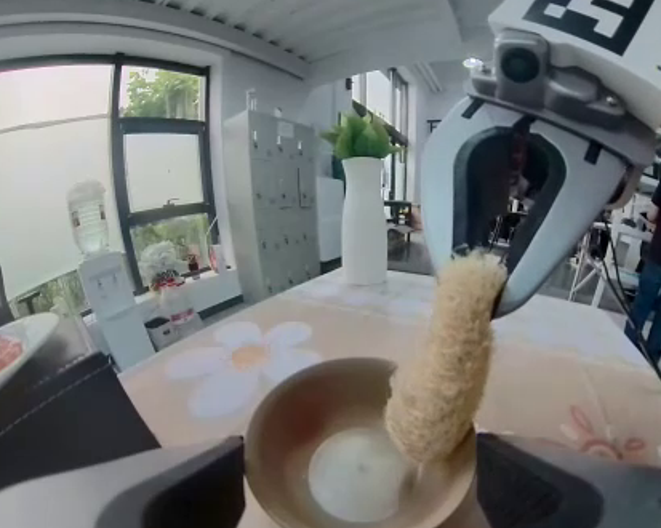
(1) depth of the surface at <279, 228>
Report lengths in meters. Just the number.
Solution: 2.501
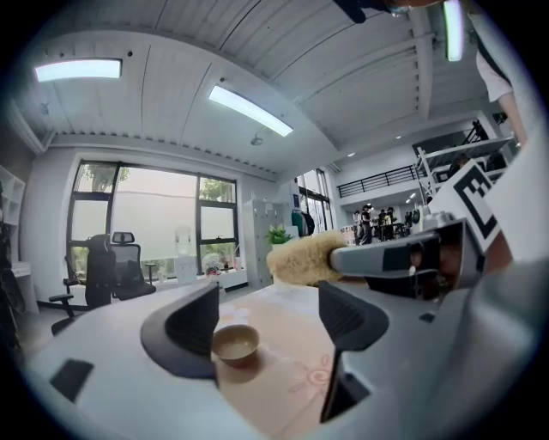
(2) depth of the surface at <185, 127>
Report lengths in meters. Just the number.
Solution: 1.658
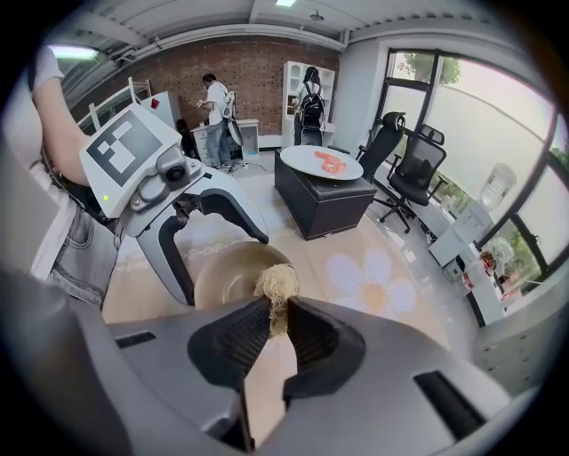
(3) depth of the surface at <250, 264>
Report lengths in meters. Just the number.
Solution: 0.180
